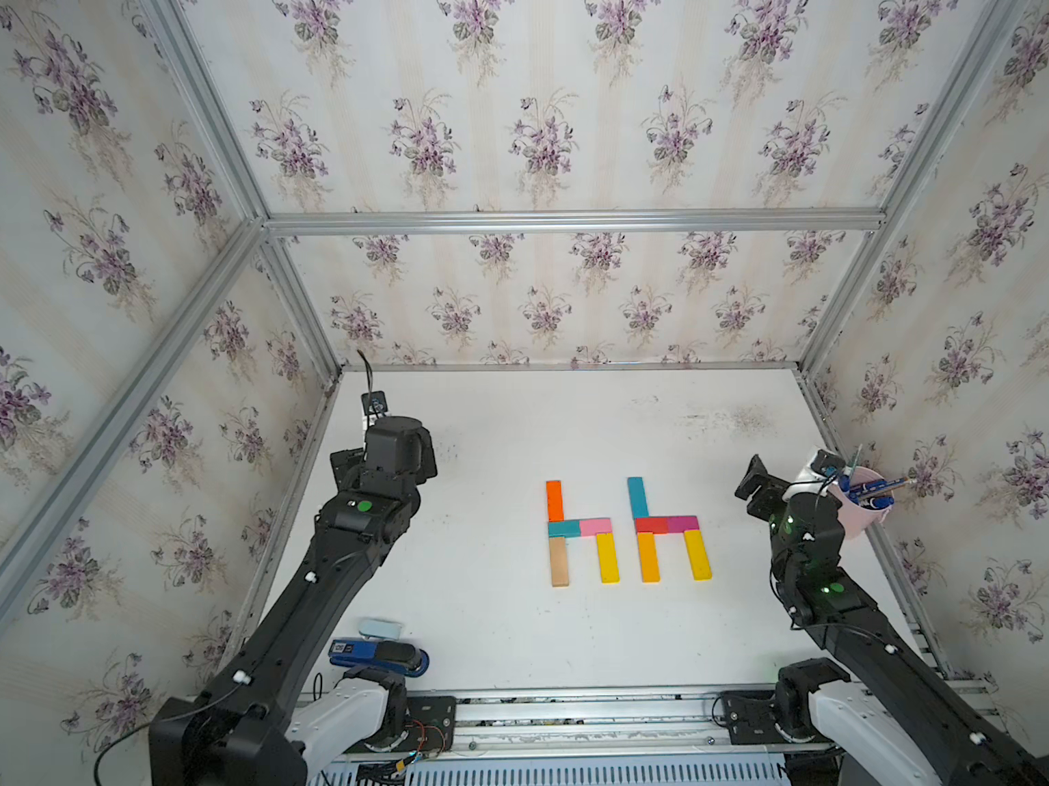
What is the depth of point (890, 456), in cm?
102.8
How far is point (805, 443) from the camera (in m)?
1.104
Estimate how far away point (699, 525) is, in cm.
95.3
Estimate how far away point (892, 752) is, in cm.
53.1
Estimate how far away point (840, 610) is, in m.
0.581
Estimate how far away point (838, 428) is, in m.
1.177
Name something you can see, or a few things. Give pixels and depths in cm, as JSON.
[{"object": "small teal wooden block", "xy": [567, 527], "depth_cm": 95.0}, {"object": "long teal wooden block", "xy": [640, 508], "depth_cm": 96.4}, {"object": "natural wood block", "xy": [558, 550], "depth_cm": 92.3}, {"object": "amber yellow wooden block", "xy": [649, 572], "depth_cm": 90.3}, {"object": "yellow wooden block", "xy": [608, 560], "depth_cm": 91.2}, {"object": "pink wooden block", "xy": [591, 527], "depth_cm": 94.8}]
